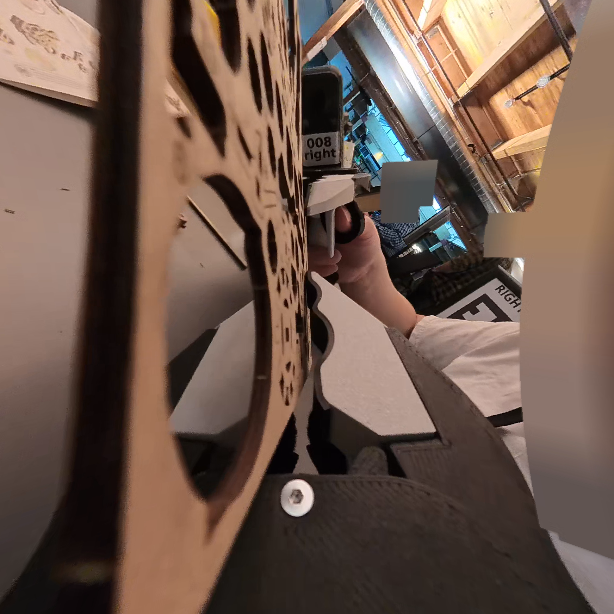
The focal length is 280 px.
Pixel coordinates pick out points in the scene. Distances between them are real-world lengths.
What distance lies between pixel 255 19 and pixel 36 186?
0.16 metres

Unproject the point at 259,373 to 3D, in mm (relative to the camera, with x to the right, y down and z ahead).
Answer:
(-10, 14, 60)

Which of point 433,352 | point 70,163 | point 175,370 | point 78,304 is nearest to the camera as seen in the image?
point 175,370

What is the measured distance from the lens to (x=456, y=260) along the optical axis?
2.46 meters

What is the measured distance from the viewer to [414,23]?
449.6 centimetres

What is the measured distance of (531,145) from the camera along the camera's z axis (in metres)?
3.85

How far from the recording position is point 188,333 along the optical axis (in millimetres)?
173

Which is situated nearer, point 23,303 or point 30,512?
point 30,512

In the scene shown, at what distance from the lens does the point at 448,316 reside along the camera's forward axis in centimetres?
75.6

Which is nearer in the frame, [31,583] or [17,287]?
[31,583]

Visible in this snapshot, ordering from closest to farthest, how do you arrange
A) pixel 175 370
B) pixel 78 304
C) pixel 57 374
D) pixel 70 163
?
pixel 175 370
pixel 57 374
pixel 78 304
pixel 70 163

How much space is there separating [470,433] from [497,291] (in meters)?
0.78

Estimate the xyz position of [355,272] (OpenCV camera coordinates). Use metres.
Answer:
(0.055, -0.039, 0.320)

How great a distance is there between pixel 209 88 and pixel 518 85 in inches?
220.34

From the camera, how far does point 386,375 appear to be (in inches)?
3.10

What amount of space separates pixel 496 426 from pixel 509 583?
9.72 inches

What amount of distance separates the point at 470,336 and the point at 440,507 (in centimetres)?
36.9

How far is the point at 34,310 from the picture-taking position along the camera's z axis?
11.3 cm

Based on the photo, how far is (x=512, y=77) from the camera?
3.81 meters

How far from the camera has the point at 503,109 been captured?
4316mm

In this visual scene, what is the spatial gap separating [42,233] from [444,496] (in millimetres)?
182

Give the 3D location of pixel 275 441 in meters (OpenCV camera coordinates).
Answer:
(-0.007, 0.029, 0.061)

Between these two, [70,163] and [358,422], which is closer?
[358,422]
